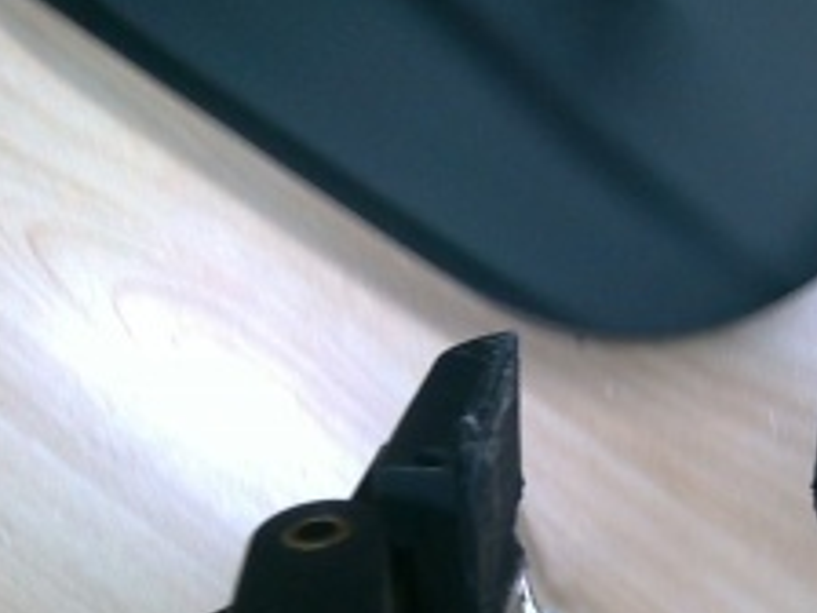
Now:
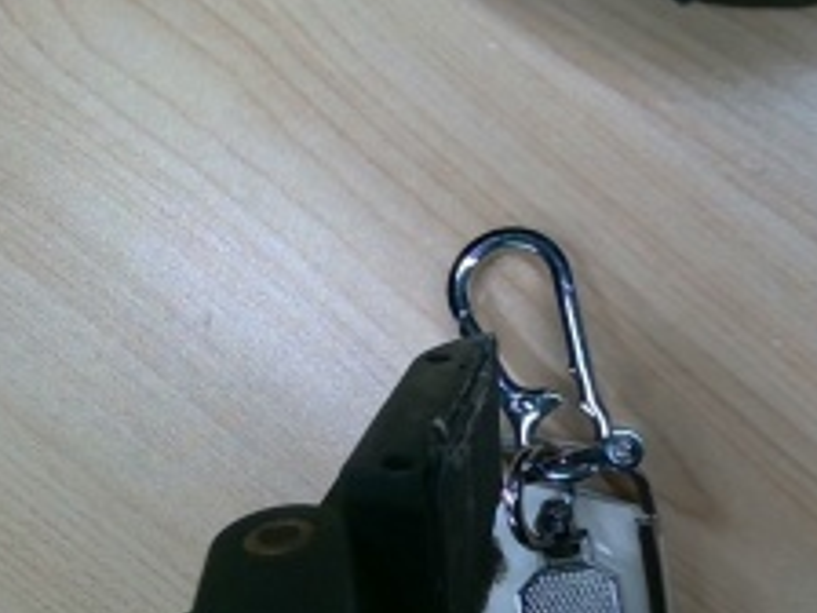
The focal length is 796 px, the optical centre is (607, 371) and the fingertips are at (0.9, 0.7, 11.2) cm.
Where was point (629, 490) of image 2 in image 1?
out of view
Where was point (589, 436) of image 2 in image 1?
out of view
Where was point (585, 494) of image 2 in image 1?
out of view
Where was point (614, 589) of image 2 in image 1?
out of view
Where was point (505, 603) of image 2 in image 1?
out of view
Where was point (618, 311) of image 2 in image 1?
[547, 543]
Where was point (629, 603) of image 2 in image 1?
out of view
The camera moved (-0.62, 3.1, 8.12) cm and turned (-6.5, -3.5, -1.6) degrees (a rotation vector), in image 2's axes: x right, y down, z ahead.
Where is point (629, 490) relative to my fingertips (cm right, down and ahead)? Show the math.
In image 1: out of view, so can't triangulate
Depth: about 13.4 cm
Right of the camera = (x - centre x) * depth / focal length = (629 - 607) * 13.4 / 796 = 0.4 cm
Down from the camera = (y - centre y) * depth / focal length = (490 - 371) * 13.4 / 796 = 2.0 cm
From the fingertips = (right, down, depth) - fingertips = (0.4, 2.0, 13.4) - (0.9, 0.7, 11.2) = (-0.5, 1.3, 2.2) cm
Between the fingers? no
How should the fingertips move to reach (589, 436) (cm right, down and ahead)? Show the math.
In image 1: out of view, so can't triangulate
Depth: about 14.1 cm
Right of the camera = (x - centre x) * depth / focal length = (589 - 607) * 14.1 / 796 = -0.3 cm
Down from the camera = (y - centre y) * depth / focal length = (436 - 371) * 14.1 / 796 = 1.2 cm
From the fingertips = (right, down, depth) - fingertips = (-0.3, 1.2, 14.1) - (0.9, 0.7, 11.2) = (-1.2, 0.5, 2.9) cm
Between the fingers? no
